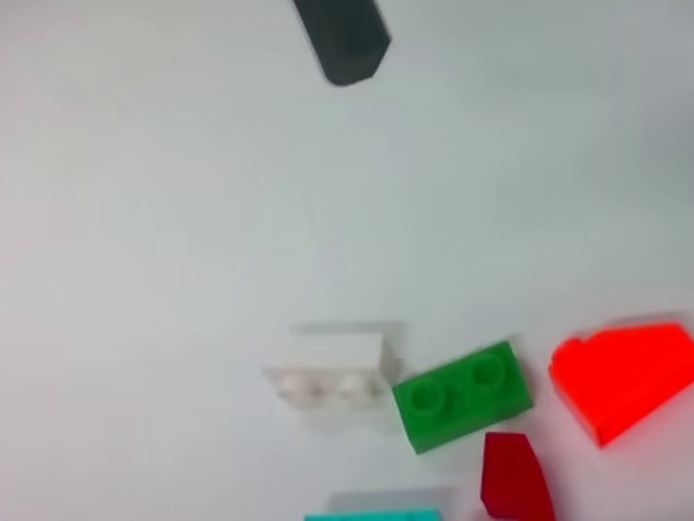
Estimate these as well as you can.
the green block near (479, 389) width: 1.7 cm.
max dimension of the green block near (479, 389): 3.0 cm.
camera depth of the green block near (479, 389): 25.5 cm.
